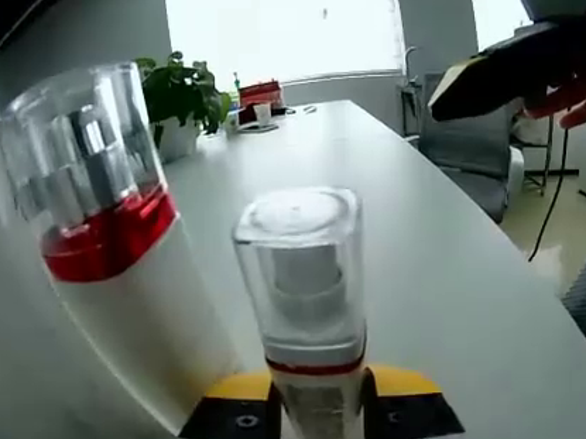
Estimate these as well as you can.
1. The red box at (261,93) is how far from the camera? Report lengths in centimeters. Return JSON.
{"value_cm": 144}
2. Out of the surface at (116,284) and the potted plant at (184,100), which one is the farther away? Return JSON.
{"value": "potted plant at (184,100)"}
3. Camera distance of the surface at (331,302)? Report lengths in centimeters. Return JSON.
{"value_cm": 6}
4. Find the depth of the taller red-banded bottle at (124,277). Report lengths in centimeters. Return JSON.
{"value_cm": 6}
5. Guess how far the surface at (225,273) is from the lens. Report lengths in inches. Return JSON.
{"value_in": 11}
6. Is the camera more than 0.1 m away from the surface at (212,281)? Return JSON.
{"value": true}
